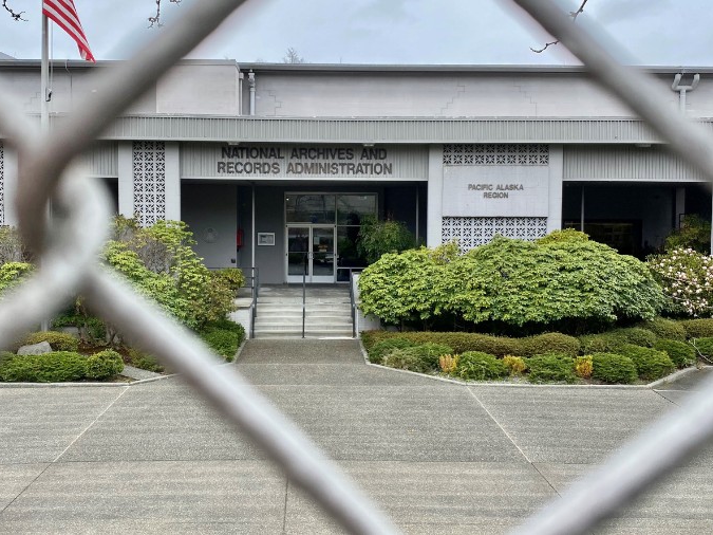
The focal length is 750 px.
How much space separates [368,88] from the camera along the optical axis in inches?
999

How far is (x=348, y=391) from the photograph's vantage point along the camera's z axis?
1270cm

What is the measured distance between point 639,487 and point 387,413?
420 inches

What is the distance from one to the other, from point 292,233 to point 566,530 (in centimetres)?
2638

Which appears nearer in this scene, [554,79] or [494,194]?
[494,194]

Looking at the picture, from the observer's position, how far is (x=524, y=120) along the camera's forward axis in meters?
20.9

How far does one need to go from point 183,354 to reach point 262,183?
2458 centimetres

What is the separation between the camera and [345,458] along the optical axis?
8.81m

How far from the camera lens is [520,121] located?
21.0m

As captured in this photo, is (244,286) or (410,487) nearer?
(410,487)

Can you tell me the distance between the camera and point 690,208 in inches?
1072

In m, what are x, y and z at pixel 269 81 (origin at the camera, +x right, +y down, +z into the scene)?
(-2.94, -6.29, 25.37)

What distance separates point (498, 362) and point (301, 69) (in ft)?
47.2

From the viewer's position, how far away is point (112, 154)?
66.6ft

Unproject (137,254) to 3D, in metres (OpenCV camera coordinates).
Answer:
(-4.99, -0.30, 16.93)

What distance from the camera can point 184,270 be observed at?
1692 centimetres

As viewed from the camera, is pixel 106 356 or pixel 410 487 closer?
pixel 410 487

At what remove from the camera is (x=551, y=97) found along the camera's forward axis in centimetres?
2555

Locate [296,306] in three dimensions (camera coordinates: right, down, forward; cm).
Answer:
(-171, 109, 2125)

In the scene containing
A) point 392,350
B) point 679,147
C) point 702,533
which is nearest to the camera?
point 679,147

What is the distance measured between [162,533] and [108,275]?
20.4 feet

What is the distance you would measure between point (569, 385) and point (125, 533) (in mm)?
9387

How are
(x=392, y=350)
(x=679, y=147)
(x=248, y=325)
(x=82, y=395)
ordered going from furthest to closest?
(x=248, y=325) → (x=392, y=350) → (x=82, y=395) → (x=679, y=147)
